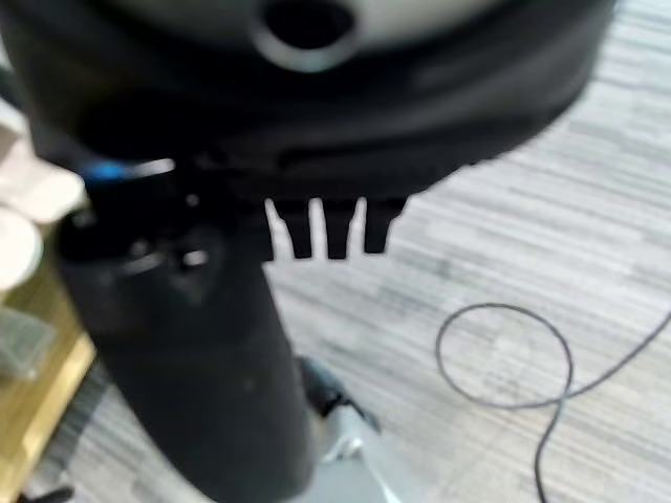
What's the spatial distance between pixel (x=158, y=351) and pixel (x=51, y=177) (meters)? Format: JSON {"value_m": 0.417}
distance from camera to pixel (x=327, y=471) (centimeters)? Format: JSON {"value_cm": 25.5}
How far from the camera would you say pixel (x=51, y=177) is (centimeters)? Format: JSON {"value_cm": 35.6}
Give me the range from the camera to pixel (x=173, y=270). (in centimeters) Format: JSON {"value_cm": 6.4}
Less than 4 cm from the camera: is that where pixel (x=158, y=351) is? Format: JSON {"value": false}
